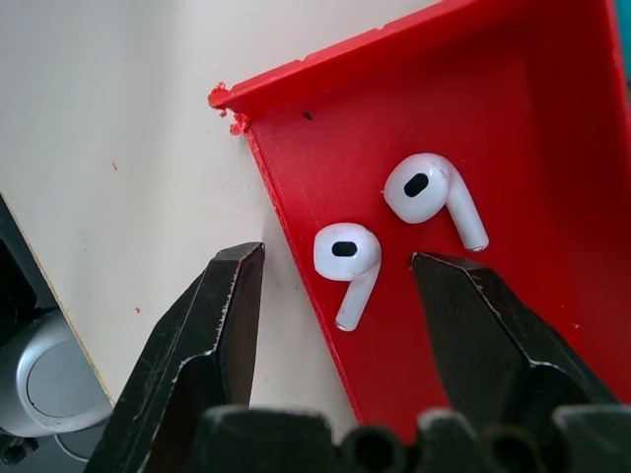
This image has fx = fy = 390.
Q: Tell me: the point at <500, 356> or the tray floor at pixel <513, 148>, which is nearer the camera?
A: The point at <500, 356>, I think.
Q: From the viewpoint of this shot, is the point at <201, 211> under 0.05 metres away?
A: No
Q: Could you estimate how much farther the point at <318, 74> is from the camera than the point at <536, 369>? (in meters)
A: 0.025 metres behind.
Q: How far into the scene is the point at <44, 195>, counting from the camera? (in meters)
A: 0.113 metres or so.
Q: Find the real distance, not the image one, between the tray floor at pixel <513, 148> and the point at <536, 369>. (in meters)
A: The distance is about 0.064 metres.
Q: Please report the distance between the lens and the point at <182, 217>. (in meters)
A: About 0.113 metres.
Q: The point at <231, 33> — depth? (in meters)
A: The depth is 0.102 metres.
